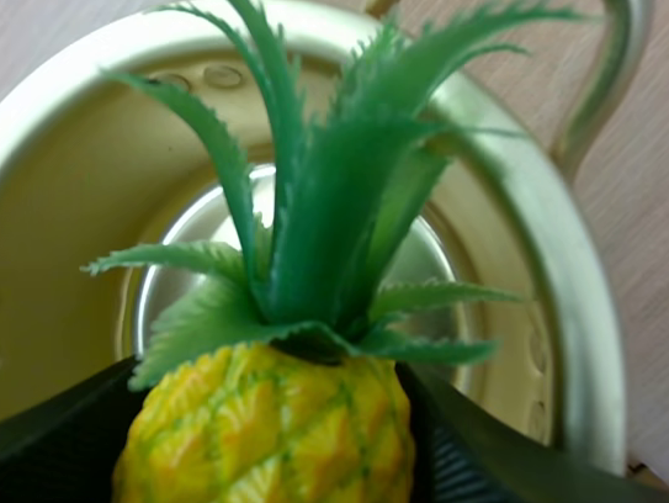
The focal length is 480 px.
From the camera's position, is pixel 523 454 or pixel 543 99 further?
pixel 543 99

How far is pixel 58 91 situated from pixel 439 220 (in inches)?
4.42

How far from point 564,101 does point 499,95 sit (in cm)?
2.1

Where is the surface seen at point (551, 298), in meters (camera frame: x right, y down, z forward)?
(0.039, 0.008, 0.086)

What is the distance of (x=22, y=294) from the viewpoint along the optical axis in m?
0.138

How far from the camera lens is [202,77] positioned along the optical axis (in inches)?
4.53

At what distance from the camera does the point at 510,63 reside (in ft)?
0.530

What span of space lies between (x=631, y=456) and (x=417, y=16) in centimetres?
16.1

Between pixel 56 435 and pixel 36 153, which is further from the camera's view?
pixel 36 153

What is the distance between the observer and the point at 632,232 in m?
0.150

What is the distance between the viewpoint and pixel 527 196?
85 mm

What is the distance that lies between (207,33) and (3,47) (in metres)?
0.162

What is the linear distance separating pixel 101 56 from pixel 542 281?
0.108 metres

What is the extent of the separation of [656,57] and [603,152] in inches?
1.35

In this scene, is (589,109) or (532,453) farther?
(589,109)

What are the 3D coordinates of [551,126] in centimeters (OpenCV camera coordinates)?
(7.2, -4.2, 15.8)

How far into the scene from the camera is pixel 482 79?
6.43 inches

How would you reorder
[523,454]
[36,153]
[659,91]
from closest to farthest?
1. [523,454]
2. [36,153]
3. [659,91]

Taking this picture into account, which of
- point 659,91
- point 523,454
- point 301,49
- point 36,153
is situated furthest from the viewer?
point 659,91

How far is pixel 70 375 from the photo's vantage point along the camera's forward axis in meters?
0.159

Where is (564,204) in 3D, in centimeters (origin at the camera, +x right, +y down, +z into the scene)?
(4.0, -0.8, 8.3)

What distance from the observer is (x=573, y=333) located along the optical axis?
8.3 cm

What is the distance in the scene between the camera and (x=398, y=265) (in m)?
0.163
